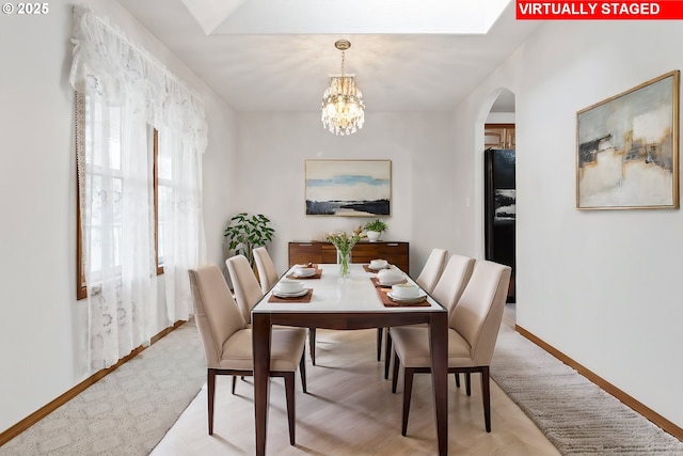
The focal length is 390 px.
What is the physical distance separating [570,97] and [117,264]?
3.54 meters

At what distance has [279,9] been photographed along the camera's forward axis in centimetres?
337

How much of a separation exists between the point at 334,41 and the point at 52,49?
219cm

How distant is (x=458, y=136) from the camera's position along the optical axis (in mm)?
5750

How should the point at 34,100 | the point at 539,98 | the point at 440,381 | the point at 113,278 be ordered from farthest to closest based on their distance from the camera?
the point at 539,98 > the point at 113,278 > the point at 34,100 > the point at 440,381

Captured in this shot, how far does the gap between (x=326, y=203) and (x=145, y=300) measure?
3.41m

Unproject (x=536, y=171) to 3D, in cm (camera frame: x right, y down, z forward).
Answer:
(171, -50, 345)

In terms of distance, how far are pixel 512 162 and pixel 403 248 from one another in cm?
186

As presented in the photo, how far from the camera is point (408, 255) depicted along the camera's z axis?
5805 mm

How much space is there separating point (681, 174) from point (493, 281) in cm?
110

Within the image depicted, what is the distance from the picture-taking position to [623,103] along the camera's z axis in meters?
2.37

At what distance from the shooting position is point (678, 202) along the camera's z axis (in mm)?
1989

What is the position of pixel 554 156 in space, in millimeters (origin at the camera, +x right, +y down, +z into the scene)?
(1713, -575, 3154)

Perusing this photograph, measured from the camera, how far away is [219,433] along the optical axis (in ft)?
6.66

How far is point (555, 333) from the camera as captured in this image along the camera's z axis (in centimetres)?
313

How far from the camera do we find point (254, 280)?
283 centimetres

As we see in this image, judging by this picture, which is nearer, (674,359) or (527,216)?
(674,359)

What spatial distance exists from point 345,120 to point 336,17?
0.85 meters

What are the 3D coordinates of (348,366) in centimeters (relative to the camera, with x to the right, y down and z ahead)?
(5, 103, 291)

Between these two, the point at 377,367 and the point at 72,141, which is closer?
the point at 72,141

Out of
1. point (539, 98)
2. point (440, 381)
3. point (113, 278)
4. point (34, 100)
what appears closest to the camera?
point (440, 381)

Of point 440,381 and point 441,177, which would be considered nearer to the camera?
point 440,381

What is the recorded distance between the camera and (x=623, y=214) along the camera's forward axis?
2387 millimetres
